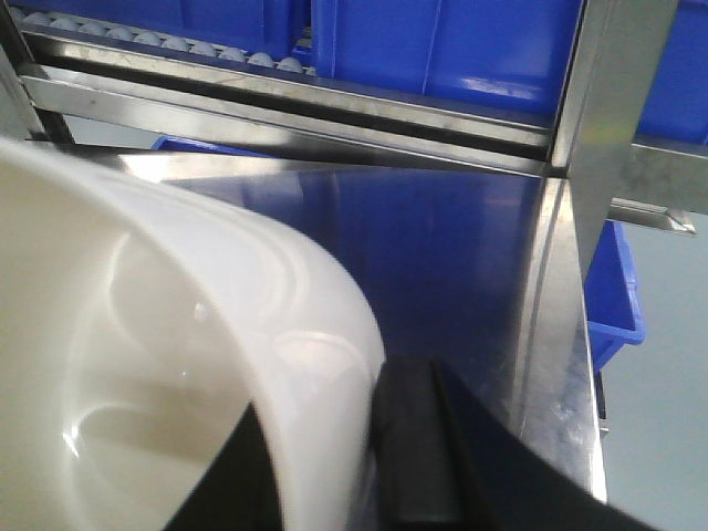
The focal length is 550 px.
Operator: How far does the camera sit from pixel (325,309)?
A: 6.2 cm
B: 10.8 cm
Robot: B: 10.8 cm
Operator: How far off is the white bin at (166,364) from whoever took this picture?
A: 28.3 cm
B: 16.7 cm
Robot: B: 16.7 cm
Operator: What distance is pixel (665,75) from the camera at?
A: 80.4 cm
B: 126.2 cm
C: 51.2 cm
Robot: C: 51.2 cm
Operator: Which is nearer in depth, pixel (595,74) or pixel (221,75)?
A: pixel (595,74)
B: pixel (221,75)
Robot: A: pixel (595,74)
